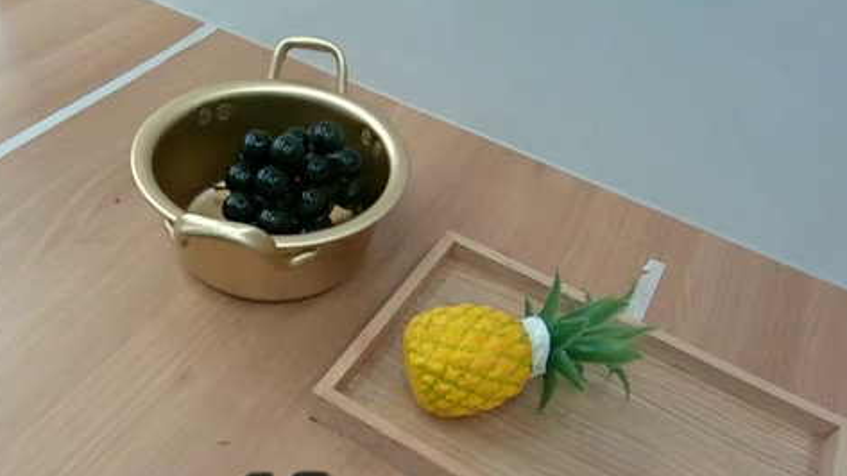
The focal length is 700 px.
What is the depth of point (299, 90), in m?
0.475
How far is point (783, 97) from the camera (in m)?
0.444
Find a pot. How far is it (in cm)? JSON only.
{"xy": [187, 145], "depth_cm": 46.3}
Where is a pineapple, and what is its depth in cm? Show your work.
Location: (473, 357)
Edges: (405, 365), (645, 325)
Size in the image = sqrt((645 - 405)^2 + (365 - 325)^2) = 243 px
Real size: about 12.9 cm
Distance = focal length * real size / size in the image = 700 * 12.9 / 243 = 37.2 cm
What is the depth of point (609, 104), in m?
0.509
